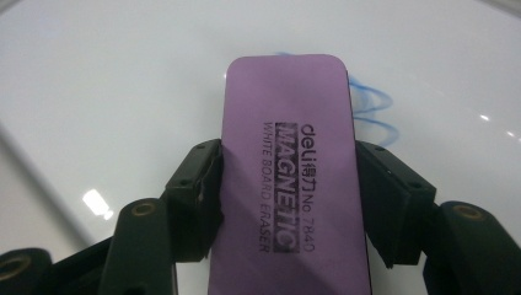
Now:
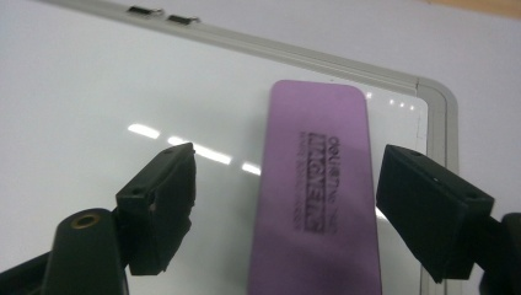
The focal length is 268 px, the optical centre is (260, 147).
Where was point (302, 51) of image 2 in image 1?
out of view
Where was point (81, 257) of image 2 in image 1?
on the gripper
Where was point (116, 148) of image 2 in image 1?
[417, 136]
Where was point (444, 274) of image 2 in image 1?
on the gripper
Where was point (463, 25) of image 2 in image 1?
out of view
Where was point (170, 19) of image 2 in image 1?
out of view
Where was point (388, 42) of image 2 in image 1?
out of view
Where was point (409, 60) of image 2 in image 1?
out of view
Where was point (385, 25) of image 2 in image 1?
out of view
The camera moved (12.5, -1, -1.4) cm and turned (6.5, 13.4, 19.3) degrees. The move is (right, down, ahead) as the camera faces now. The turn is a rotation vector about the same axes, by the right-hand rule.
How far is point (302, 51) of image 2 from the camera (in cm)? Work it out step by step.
Same point in image 1: out of view, so can't triangulate
Depth ≈ 19.1 cm
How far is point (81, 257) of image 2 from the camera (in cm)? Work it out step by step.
Same point in image 1: it moves with the camera, so can't triangulate
Depth ≈ 5.1 cm
